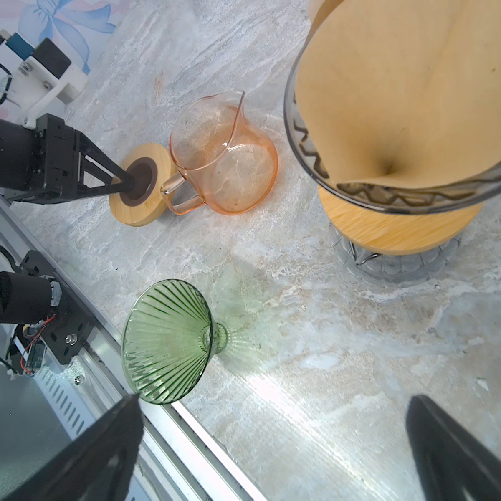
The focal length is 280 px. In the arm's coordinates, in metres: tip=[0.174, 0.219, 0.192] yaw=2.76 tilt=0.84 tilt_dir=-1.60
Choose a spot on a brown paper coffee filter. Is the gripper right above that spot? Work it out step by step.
Brown paper coffee filter: at (423, 89)
Spot straight below the gripper: (344, 369)
Offset right in the image ~ 0.070 m
Offset up in the image ~ 0.139 m
Image right, in the arm's axes = (cos(yaw), sin(yaw)) = (cos(2.76), sin(2.76)) = (-0.928, 0.372)
Image up, in the arm's axes = (-sin(yaw), cos(yaw)) = (-0.372, -0.928)
Move = offset right * image right + offset up * image up = 0.070 * (-0.928, 0.372) + 0.139 * (-0.372, -0.928) = (-0.117, -0.103) m
Target = tip + move = (0.174, 0.219) + (-0.117, -0.103) = (0.057, 0.116) m
Distance to move = sqrt((-0.117)**2 + (-0.103)**2) = 0.156 m
Lined up (within 0.02 m)? 0.156 >= 0.02, so no
